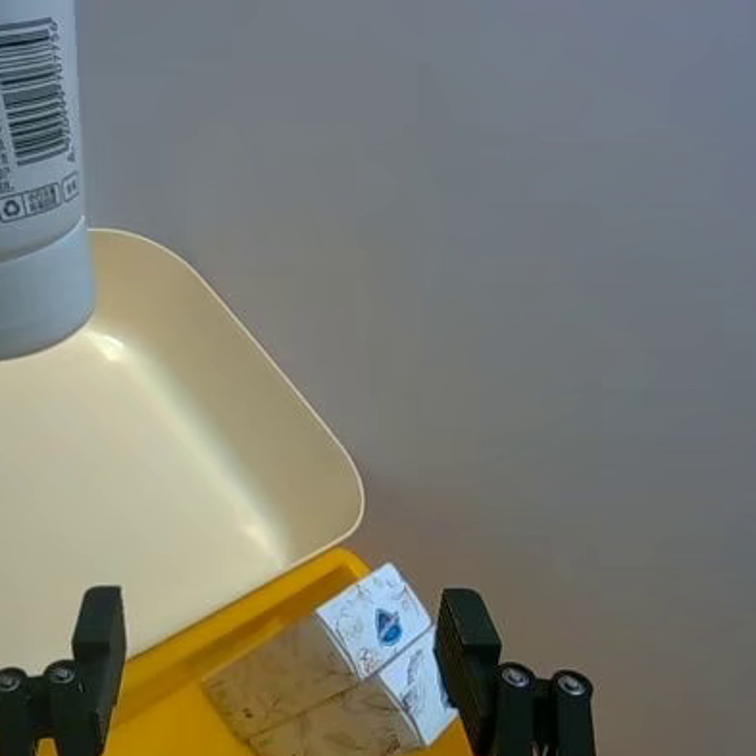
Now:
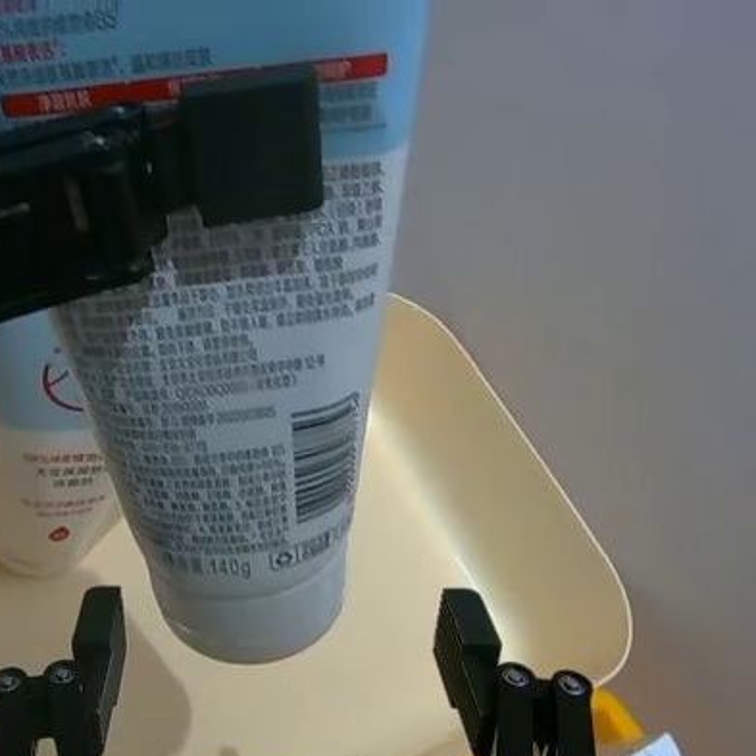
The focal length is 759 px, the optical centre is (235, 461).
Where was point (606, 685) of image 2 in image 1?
[354, 558]
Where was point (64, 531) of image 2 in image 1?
out of view
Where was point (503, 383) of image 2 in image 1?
[241, 305]
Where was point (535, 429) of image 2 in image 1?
[272, 342]
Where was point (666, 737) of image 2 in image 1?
[388, 565]
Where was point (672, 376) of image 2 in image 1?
[368, 273]
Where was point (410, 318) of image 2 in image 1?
[156, 255]
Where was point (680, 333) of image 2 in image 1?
[369, 236]
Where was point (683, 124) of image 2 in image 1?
[350, 58]
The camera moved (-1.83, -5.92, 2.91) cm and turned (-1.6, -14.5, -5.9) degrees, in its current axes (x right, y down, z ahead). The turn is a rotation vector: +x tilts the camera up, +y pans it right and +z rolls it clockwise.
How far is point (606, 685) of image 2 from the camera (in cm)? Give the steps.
Match in image 1: (354, 558)
Lens distortion: small
Without the rotation = (354, 558) rotated by (1.6, 14.5, 5.9) degrees = (552, 566)
Parallax in y = 566 - 685 = -119 px
Pixels from centre = 566 - 461 = 105 px
Depth = (focal length * move down - pixels from centre * move ahead) / parallax = (759 * (-5.92) - 105 * 2.91) / (-119) = (-4493.28 - 305.55) / (-119) = -4798.83 / (-119) = 40.3 cm
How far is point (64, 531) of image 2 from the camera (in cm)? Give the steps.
Match in image 1: out of view, so can't triangulate
Depth ≈ 32.5 cm
